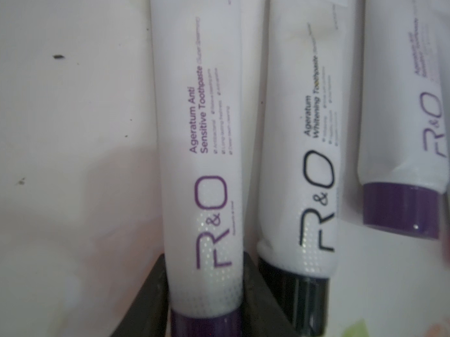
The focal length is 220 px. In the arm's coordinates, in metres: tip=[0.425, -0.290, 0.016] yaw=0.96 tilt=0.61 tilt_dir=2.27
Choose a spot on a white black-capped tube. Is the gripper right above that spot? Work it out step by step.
White black-capped tube: at (302, 174)
Spot straight below the gripper: (209, 268)
Error right in the picture ≈ 0.034 m
Error up in the picture ≈ 0.039 m
Picture right, in the arm's axes = (cos(yaw), sin(yaw)) = (cos(0.96), sin(0.96)) = (0.574, 0.819)
Picture up, in the arm's axes = (-sin(yaw), cos(yaw)) = (-0.819, 0.574)
Move = error right × picture right + error up × picture up = 0.034 × (0.574, 0.819) + 0.039 × (-0.819, 0.574) = (-0.012, 0.050) m
Goal = tip + move = (0.425, -0.290) + (-0.012, 0.050) = (0.413, -0.240) m
Length of the move = √((-0.012)² + 0.050²) = 0.051 m
Lined up (within 0.02 m)? 0.051 ≥ 0.02, so no
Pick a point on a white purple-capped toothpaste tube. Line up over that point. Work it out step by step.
White purple-capped toothpaste tube: at (198, 107)
Spot straight below the gripper: (209, 268)
Error right in the picture ≈ -0.008 m
Error up in the picture ≈ 0.063 m
Picture right, in the arm's axes = (cos(yaw), sin(yaw)) = (cos(0.96), sin(0.96)) = (0.574, 0.819)
Picture up, in the arm's axes = (-sin(yaw), cos(yaw)) = (-0.819, 0.574)
Move = error right × picture right + error up × picture up = -0.008 × (0.574, 0.819) + 0.063 × (-0.819, 0.574) = (-0.056, 0.030) m
Goal = tip + move = (0.425, -0.290) + (-0.056, 0.030) = (0.369, -0.260) m
Length of the move = √((-0.056)² + 0.030²) = 0.064 m
Lined up already (within 0.02 m)? 0.064 ≥ 0.02, so no
